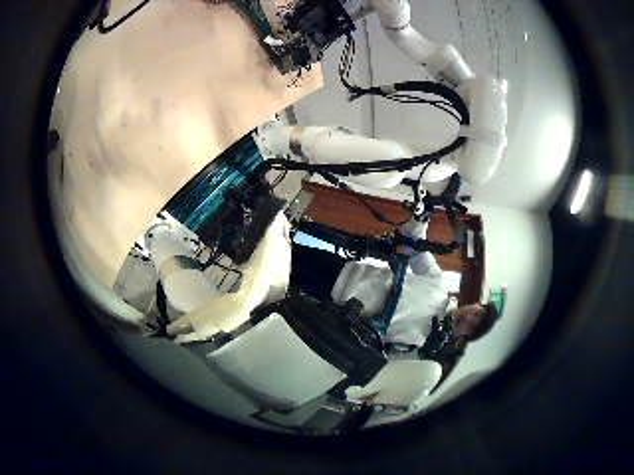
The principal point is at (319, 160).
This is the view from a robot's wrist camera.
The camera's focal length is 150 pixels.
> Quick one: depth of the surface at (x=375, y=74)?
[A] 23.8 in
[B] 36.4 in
B
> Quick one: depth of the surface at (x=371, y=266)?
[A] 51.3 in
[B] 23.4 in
B
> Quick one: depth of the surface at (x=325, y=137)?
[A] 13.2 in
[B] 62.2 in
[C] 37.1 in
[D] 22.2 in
A
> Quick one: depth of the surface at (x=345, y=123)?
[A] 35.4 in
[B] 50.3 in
B
